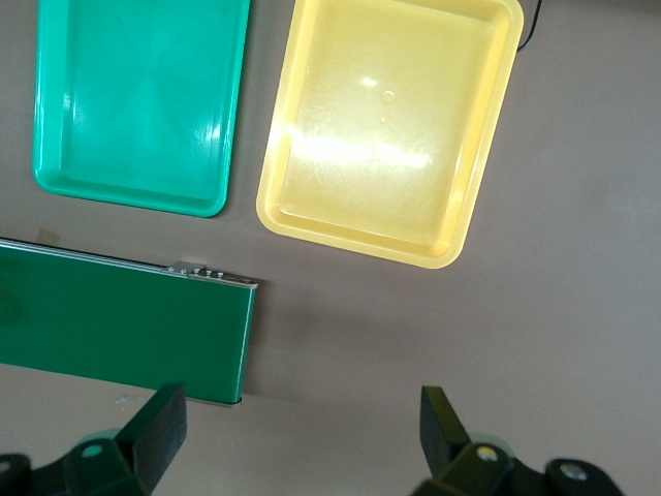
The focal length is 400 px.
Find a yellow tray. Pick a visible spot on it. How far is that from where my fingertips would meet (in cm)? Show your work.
Where the fingertips would meet: at (306, 395), depth ≈ 16.4 cm
Yellow tray: at (387, 124), depth ≈ 50.7 cm
Ahead = object depth - fingertip depth = 50.7 - 16.4 = 34.3 cm
Right of the fingertips ≈ 8.0 cm
Down from the fingertips ≈ -21.9 cm
Total distance = √(ahead² + right² + down²) = √(34.3² + 8.0² + (-21.9)²) = 41.5 cm
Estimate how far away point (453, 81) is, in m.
0.50
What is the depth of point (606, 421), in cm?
55.6
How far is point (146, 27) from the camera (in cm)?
49.9
